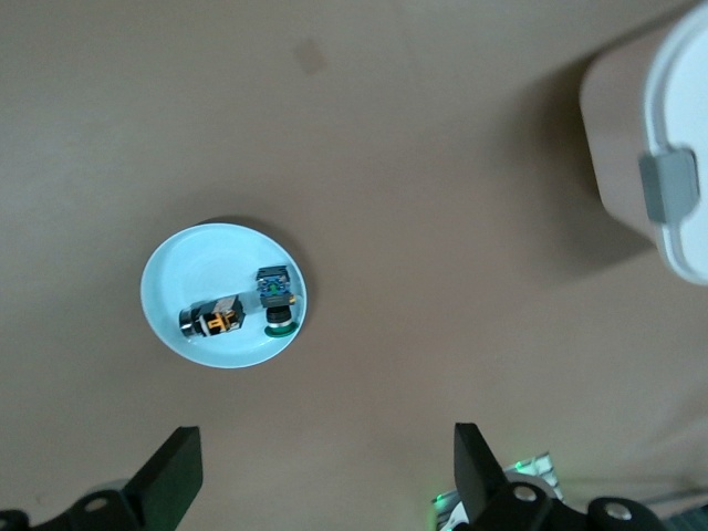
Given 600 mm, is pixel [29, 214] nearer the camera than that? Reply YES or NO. YES
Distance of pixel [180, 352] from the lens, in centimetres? 51.5 cm
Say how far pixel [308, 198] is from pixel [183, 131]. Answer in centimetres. 14.4 cm
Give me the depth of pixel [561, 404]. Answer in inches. 24.6 in
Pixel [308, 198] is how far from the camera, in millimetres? 475 mm
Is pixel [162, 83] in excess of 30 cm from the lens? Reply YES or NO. YES
